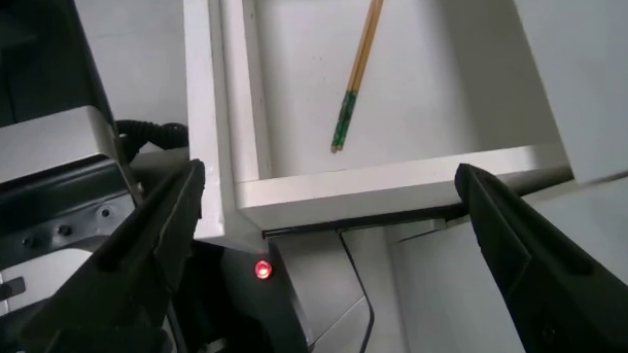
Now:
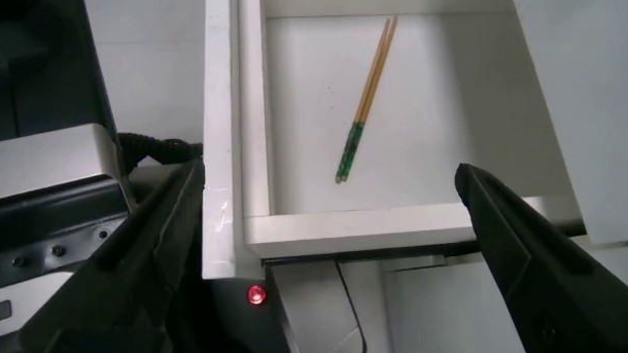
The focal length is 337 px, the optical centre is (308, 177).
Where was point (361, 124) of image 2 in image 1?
[354, 92]
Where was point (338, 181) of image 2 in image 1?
[334, 151]
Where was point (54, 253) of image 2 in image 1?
[60, 233]
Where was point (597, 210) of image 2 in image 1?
[581, 148]
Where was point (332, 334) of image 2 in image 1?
[339, 304]
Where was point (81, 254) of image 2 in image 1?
[87, 232]
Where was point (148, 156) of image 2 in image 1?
[149, 142]
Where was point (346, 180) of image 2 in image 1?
[342, 149]
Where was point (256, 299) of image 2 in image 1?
[263, 274]
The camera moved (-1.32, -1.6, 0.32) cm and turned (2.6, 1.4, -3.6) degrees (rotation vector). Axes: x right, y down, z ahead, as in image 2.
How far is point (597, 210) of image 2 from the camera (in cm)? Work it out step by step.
Match in image 1: (581, 148)
Lens distortion: small
With the camera's turn undone = (581, 148) rotated by (-2.6, -1.4, 3.6) degrees = (568, 180)
Parallax in y = 180 - 210 = -30 px
Pixels from centre = 180 - 177 = 3 px
Depth = (focal length · move down - pixels from centre · move ahead) / parallax = (337 · (-1.6) - 3 · 0.32) / (-30) = (-539.2 - 0.96) / (-30) = -540.16 / (-30) = 18.0 cm
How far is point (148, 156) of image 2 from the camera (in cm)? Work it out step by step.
Match in image 1: (149, 142)
Lens distortion: small
With the camera's turn undone = (149, 142) rotated by (-2.6, -1.4, 3.6) degrees = (142, 147)
Parallax in y = 147 - 156 = -9 px, too small to triangulate
Depth ≈ 55.0 cm
